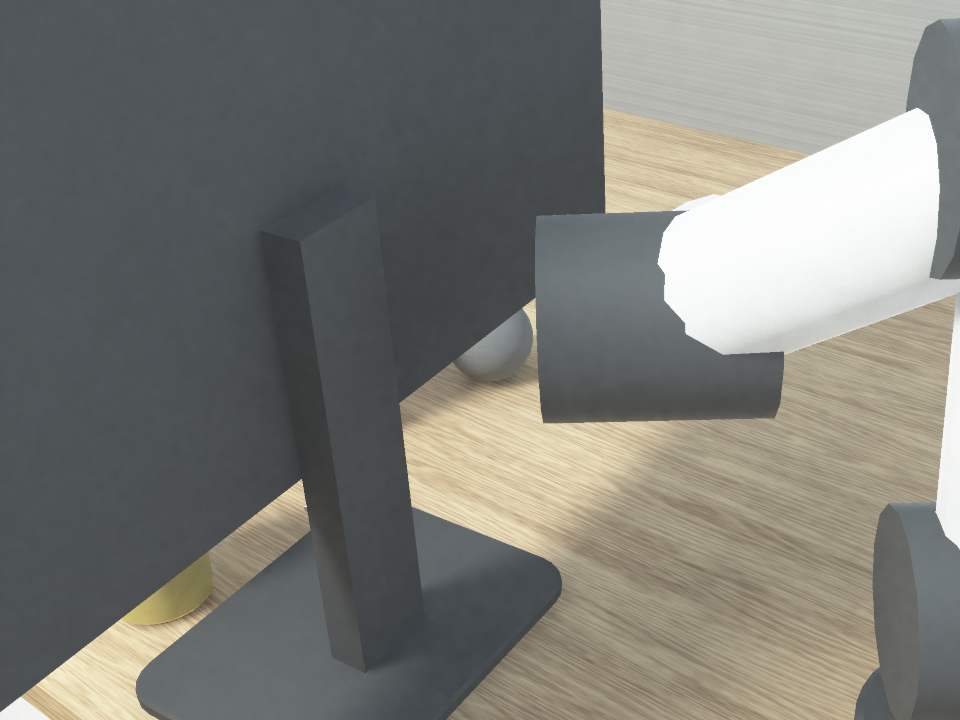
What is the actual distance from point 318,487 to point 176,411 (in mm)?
108

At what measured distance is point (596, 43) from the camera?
856mm

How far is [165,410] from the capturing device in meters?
0.626

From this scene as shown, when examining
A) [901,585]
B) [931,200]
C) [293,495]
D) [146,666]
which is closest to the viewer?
[931,200]

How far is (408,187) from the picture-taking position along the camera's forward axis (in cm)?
73.4

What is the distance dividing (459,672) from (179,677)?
0.523 ft

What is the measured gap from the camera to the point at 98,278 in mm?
574

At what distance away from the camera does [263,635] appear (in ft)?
2.640

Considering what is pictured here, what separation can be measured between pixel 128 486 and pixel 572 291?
0.219 m

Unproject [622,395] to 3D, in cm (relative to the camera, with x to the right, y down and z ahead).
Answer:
(6.6, 1.6, 63.3)

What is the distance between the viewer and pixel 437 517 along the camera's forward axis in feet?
2.918

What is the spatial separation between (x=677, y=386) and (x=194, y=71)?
0.837 ft

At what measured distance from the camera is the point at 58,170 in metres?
0.543

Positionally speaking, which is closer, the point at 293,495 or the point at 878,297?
the point at 878,297

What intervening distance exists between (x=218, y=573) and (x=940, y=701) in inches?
18.00

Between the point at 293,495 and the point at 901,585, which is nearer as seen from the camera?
the point at 901,585

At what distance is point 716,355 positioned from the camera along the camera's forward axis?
2.023 feet

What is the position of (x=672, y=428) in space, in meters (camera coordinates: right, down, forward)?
(0.137, 0.049, 0.975)

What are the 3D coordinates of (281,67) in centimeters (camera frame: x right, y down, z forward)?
(-9.1, -13.4, 63.2)

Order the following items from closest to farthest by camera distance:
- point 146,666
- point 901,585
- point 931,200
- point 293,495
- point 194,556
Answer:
point 931,200, point 901,585, point 194,556, point 146,666, point 293,495

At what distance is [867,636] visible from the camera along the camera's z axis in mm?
784

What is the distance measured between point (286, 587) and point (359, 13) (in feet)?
1.174

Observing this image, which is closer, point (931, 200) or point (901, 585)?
point (931, 200)
